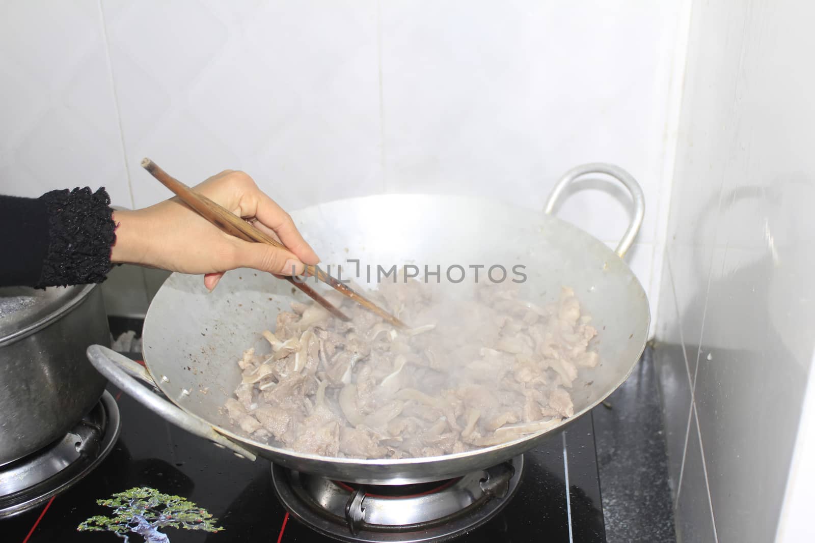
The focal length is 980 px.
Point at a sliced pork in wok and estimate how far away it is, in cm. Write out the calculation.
Location: (414, 374)
Opposite edges: (228, 400), (593, 351)
Size in the image = √((593 - 228)² + (400 - 351)²) = 368 px
True size ≈ 30.3 cm
Depth = focal length × true size / size in the image = 980 × 30.3 / 368 = 80.7 cm
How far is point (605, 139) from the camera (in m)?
0.96
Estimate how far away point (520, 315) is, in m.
0.86
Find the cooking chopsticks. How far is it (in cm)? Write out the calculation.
Location: (262, 237)
Opposite edges: (142, 164), (403, 327)
Size in the image = √((403 - 142)² + (327 - 164)²) = 308 px
True size ≈ 22.4 cm
Depth = focal length × true size / size in the image = 980 × 22.4 / 308 = 71.3 cm
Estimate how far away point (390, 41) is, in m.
0.96
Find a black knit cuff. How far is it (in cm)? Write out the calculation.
Location: (77, 237)
Opposite edges: (72, 284), (85, 187)
Size in the image = √((85 - 72)² + (284 - 187)²) = 98 px
True size ≈ 6.8 cm
Depth = focal length × true size / size in the image = 980 × 6.8 / 98 = 68.0 cm
